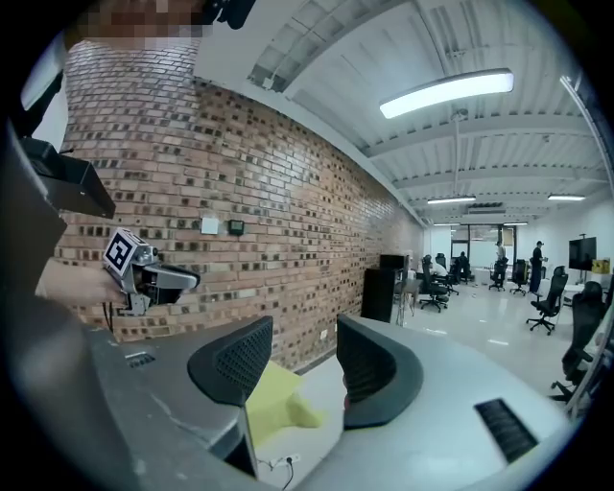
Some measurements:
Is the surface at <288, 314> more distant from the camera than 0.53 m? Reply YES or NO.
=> YES
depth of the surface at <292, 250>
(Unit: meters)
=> around 1.27 m
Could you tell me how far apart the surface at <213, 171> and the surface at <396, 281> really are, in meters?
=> around 2.42 m
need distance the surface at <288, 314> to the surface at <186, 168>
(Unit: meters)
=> around 1.40 m
